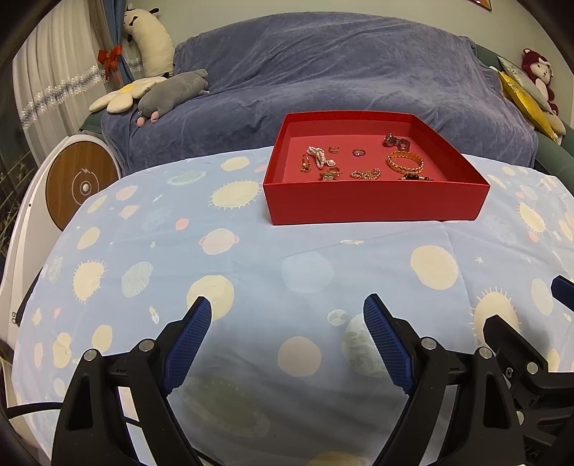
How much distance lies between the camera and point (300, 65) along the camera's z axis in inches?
34.09

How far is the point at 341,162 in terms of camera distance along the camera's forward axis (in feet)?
0.989

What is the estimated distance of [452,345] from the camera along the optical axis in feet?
0.389

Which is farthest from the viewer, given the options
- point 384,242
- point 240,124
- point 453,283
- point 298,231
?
point 240,124

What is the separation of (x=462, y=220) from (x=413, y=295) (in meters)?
0.127

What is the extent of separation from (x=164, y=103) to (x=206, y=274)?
1074mm

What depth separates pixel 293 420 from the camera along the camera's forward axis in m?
0.105

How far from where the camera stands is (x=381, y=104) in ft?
2.088

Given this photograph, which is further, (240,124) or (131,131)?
(131,131)

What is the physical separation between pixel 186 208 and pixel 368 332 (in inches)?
10.15

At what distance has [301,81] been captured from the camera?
0.853 metres

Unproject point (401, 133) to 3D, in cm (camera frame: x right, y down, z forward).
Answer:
(21.4, -20.4, 34.5)

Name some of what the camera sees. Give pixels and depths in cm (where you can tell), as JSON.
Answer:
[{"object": "blue-grey cover", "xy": [341, 72], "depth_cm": 83.9}, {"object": "gold bangle", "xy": [405, 162]}, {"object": "red open box", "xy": [373, 204], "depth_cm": 19.7}, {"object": "gold chain", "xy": [366, 175]}]

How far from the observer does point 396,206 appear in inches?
7.68

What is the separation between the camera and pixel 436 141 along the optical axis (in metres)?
0.256

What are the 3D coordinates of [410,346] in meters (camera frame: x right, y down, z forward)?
(0.045, 0.039, 0.067)

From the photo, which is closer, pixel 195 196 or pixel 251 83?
pixel 195 196

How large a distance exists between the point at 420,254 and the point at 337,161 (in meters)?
0.186
